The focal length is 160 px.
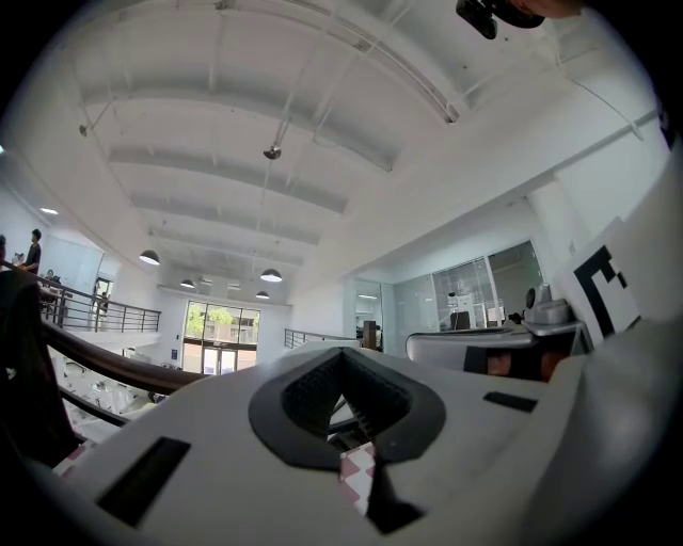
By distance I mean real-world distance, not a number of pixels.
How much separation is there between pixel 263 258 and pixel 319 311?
8.196ft

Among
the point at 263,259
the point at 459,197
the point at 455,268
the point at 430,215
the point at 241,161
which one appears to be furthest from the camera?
the point at 263,259

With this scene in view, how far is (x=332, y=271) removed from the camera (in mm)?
3563

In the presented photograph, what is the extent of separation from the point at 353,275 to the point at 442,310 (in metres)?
2.144

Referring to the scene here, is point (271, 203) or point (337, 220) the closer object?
point (271, 203)

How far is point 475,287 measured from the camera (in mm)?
2687

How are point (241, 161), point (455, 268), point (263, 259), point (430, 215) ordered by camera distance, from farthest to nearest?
point (263, 259), point (455, 268), point (241, 161), point (430, 215)

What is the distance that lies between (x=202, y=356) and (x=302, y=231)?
6131 mm

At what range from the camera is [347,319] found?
10.725 ft

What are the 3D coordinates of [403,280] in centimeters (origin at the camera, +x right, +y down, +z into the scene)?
(171.6, 24.0, 417.3)

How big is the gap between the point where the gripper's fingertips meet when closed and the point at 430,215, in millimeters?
1988

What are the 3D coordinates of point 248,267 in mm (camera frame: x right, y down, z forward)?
(-3281, -179, 5301)

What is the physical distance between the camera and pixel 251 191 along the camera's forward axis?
108.69 inches

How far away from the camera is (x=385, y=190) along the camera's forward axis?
2400 mm

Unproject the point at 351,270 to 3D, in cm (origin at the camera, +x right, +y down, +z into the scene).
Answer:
(20.8, -3.3, 293.0)

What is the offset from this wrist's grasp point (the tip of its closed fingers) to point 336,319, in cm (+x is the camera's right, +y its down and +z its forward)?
(-8.3, 95.7, 324.5)

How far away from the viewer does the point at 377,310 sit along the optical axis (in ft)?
12.926

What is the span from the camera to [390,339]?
374.6 cm

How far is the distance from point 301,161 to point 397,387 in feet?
9.868

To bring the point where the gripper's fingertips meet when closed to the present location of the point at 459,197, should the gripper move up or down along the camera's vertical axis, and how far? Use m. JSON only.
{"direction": "up", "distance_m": 0.823}

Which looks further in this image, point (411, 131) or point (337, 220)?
point (337, 220)

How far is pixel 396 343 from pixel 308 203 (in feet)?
13.025

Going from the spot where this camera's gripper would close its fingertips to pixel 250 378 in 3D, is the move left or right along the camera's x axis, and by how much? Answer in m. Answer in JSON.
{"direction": "left", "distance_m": 0.050}

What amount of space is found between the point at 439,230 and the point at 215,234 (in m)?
5.011

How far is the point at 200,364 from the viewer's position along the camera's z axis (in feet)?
14.878

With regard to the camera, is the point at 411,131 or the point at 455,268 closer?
the point at 411,131

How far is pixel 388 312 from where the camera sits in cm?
396.2
